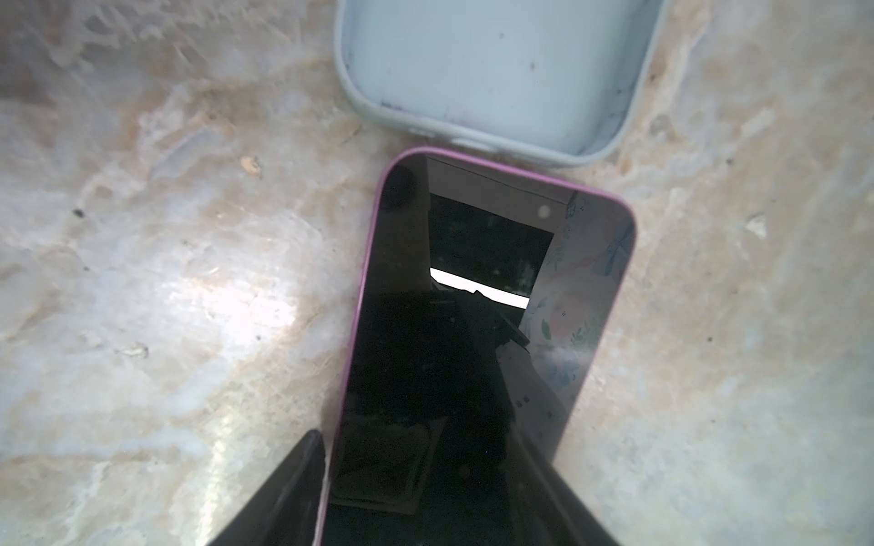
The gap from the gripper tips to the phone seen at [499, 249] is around 0.063 metres.
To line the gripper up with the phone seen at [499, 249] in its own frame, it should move 0.024 metres to the right and 0.055 metres up.
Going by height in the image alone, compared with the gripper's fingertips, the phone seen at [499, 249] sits higher.
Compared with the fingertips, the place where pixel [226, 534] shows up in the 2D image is lower.
